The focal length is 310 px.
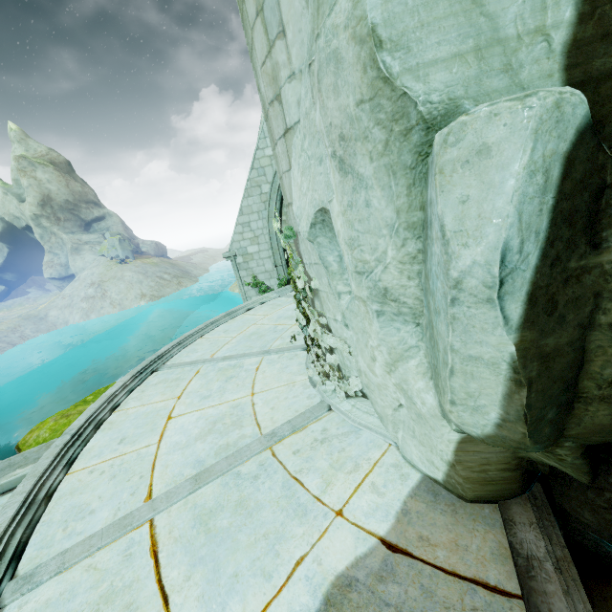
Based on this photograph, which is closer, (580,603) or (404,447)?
(580,603)

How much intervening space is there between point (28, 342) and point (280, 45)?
5118 centimetres

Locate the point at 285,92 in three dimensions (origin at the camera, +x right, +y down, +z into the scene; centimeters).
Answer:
(-22, -229, 327)

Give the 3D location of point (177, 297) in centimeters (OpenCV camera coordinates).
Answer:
(-2048, -129, 4872)

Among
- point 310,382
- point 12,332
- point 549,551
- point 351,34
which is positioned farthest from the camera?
point 12,332

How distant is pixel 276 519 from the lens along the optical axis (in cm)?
294

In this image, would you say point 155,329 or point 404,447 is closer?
point 404,447

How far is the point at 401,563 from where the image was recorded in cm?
237

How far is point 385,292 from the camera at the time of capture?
90.0 inches

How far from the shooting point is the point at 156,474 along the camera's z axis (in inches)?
153

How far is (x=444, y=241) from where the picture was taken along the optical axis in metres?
1.41

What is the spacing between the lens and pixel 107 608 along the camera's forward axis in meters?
2.54

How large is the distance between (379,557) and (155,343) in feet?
139

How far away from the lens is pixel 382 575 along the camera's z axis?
232 cm

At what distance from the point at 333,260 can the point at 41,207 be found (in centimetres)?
6955

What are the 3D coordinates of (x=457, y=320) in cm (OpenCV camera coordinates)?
(75, 7, 151)

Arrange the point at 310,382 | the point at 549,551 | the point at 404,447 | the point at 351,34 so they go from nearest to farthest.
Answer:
the point at 351,34 → the point at 549,551 → the point at 404,447 → the point at 310,382

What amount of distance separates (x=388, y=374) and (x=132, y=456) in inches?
153

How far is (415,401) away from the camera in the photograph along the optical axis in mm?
2611

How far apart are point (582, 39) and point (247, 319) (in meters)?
8.64

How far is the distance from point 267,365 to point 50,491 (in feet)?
11.6

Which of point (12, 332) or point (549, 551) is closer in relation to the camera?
point (549, 551)

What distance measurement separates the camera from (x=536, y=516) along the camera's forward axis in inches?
97.3
